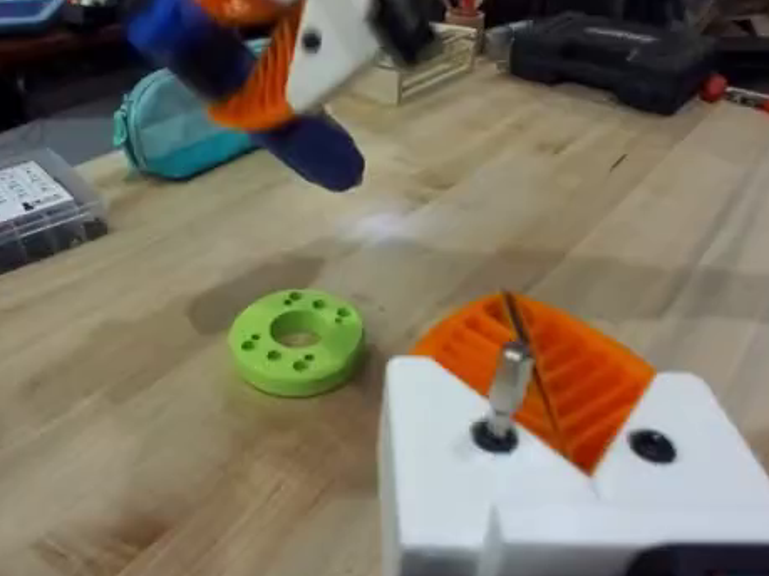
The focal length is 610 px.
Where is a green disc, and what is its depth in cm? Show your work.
Location: (297, 337)
Opposite edges: (230, 343), (362, 343)
Size in the image = 362 - 230 = 132 px
Physical size: about 8.6 cm
Depth = focal length * physical size / size in the image = 610 * 8.6 / 132 = 39.7 cm
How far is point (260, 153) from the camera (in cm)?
66.2
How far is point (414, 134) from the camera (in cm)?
70.8
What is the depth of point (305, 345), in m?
0.42
